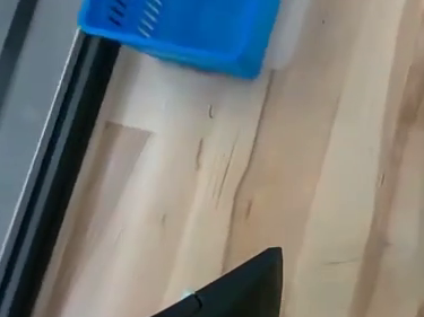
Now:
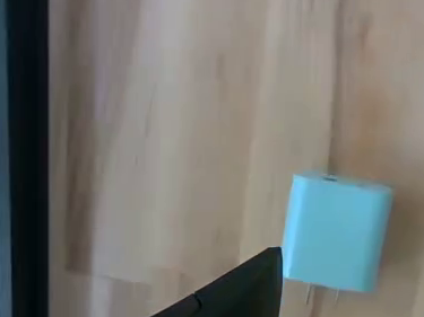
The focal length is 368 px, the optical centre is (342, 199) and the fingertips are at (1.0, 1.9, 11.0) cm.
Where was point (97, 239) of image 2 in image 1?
[65, 311]
